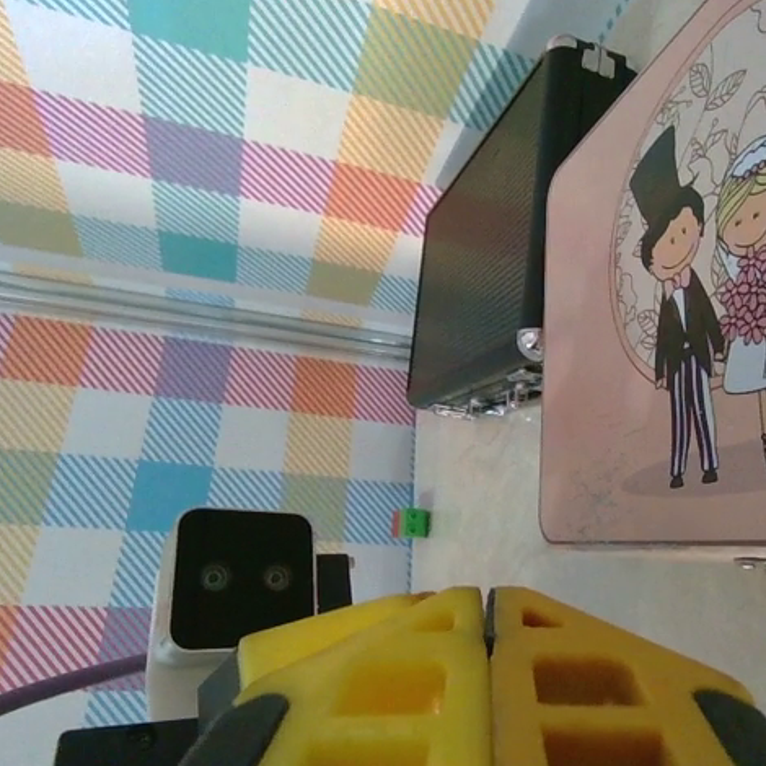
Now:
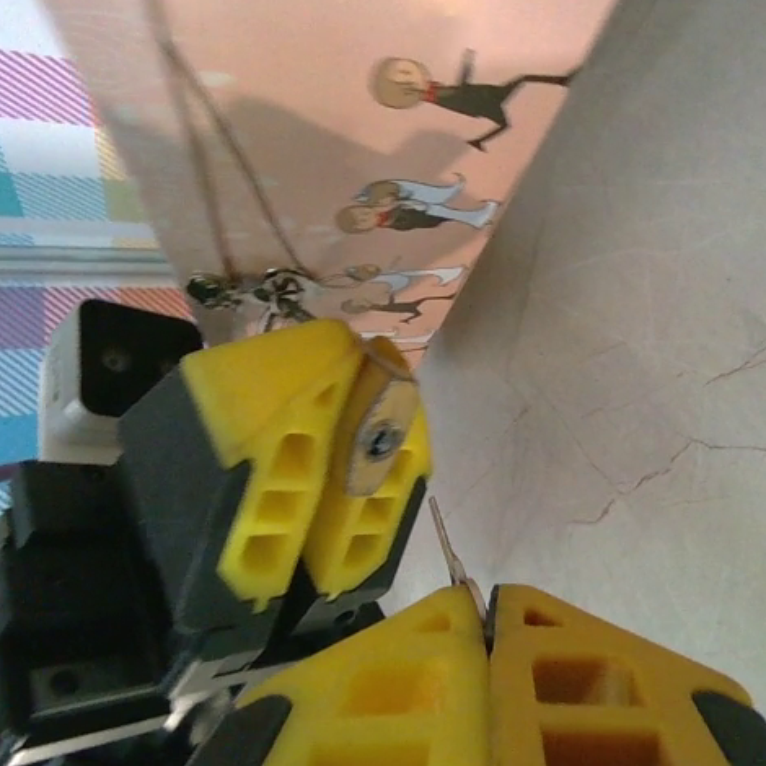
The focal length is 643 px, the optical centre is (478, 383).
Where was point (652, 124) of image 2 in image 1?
out of view
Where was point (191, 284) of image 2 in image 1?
moved
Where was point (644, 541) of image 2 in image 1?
out of view
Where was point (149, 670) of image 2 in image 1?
out of view
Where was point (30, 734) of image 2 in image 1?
out of view
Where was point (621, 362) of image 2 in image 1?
out of view
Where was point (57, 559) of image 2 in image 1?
out of view
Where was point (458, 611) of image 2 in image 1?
on the gripper
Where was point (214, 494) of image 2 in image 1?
out of view
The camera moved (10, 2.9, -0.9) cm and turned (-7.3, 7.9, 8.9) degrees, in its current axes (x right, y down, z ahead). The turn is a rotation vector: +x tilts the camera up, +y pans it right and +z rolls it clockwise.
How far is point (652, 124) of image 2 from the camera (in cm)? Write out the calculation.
In image 1: out of view, so can't triangulate
Depth ≈ 17.1 cm
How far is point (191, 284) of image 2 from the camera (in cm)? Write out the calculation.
In image 1: it moved, so can't triangulate
Depth ≈ 17.4 cm
